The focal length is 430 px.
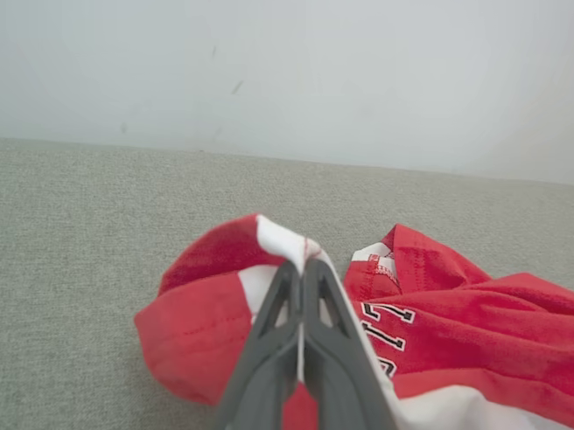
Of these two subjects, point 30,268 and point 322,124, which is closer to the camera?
point 30,268

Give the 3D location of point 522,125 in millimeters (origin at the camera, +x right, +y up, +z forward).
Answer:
(371, 141, 671)

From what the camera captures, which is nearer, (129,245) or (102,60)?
(129,245)

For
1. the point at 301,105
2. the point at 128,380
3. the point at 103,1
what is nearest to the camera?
the point at 128,380

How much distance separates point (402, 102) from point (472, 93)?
11.3cm

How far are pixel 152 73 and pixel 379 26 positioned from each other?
10.22 inches

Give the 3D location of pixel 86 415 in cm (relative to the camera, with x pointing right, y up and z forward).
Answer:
(-7.1, -7.1, 14.9)

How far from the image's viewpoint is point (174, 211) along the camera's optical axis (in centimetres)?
25.8

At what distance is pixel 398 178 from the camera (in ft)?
1.321

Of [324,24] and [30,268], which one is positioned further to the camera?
[324,24]

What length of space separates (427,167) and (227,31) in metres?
0.364

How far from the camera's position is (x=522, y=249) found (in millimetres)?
340

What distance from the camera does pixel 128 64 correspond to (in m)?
0.434

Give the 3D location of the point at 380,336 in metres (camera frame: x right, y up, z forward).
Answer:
(0.037, -0.048, 0.168)

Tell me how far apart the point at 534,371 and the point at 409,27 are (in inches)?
17.91

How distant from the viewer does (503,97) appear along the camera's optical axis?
0.623 meters

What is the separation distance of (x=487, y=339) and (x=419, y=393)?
36mm

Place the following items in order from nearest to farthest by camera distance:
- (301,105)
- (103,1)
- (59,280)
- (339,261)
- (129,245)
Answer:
(59,280) → (129,245) → (339,261) → (103,1) → (301,105)

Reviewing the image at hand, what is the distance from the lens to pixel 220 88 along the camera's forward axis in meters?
0.481

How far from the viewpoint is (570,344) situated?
0.160m

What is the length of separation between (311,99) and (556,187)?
32.7 centimetres

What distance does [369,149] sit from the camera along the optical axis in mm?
599

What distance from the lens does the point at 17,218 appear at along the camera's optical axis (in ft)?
0.721
